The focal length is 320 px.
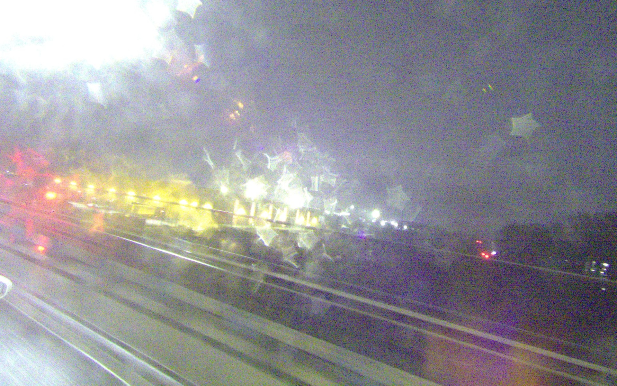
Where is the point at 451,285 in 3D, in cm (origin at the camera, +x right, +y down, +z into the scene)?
(3021, 1705, 6742)

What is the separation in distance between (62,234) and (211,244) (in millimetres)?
3008

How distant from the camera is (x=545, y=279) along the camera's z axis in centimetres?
421

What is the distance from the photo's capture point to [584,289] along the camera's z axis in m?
4.04

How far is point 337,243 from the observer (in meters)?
5.69

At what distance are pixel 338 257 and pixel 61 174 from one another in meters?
8.25

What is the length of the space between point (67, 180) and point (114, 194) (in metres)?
3.15

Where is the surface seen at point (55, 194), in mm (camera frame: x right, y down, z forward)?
(-6856, -186, 8550)

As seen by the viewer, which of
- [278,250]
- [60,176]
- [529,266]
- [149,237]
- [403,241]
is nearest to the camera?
[529,266]

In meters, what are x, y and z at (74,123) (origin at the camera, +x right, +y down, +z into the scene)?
(-7.98, -2.56, 10.75)

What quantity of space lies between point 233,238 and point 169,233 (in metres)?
2.06

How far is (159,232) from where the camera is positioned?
26.1 feet

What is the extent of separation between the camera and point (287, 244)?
621 cm

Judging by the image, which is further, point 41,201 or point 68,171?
point 68,171

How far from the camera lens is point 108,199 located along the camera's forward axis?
29.9 feet

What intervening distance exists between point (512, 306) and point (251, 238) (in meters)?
60.8

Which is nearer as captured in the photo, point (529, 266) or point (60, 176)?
point (529, 266)

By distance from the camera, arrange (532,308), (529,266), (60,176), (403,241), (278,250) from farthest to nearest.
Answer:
(532,308) → (60,176) → (278,250) → (403,241) → (529,266)

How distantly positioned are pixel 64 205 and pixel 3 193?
3.82 m

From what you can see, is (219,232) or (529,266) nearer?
(529,266)

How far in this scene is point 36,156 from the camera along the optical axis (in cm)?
860

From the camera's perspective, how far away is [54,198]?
856 centimetres

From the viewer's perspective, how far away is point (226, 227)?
276 inches
